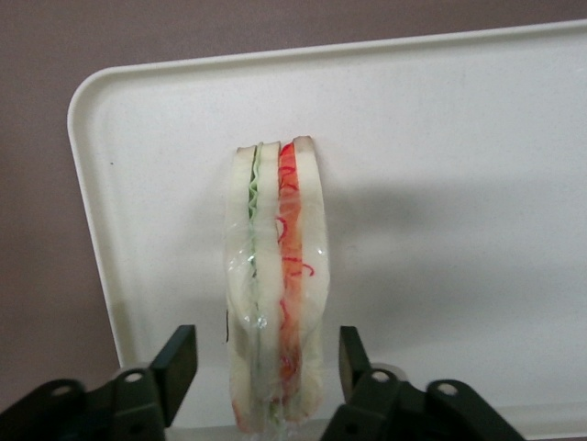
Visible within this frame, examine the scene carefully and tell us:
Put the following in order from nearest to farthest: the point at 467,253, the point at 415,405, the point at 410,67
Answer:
the point at 415,405 → the point at 410,67 → the point at 467,253

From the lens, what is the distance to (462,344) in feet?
0.80

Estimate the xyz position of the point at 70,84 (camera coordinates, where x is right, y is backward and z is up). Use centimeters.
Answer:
(-13.7, -21.4, 8.5)

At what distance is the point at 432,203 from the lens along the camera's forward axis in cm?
22.5

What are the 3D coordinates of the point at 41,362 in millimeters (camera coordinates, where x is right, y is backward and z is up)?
(-183, -255, -99)

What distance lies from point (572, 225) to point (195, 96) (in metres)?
0.25

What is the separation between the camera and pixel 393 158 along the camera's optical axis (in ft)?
0.72

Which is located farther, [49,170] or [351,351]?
[49,170]

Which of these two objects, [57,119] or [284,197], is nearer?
[284,197]

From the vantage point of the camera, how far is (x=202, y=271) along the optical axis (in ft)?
0.78

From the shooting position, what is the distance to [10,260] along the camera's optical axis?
23.9 cm

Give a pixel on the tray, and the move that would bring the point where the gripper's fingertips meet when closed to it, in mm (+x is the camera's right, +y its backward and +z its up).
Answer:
[459,184], offset (114, -58, 78)

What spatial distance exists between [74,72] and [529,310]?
0.33 m

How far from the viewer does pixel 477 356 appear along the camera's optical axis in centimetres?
24.7

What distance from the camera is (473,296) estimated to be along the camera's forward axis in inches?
9.35

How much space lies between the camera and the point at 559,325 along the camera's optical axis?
0.24m

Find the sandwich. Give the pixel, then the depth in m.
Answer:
[276,277], 0.160 m

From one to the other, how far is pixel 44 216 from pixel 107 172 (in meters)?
0.06

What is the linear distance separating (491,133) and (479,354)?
0.15 metres
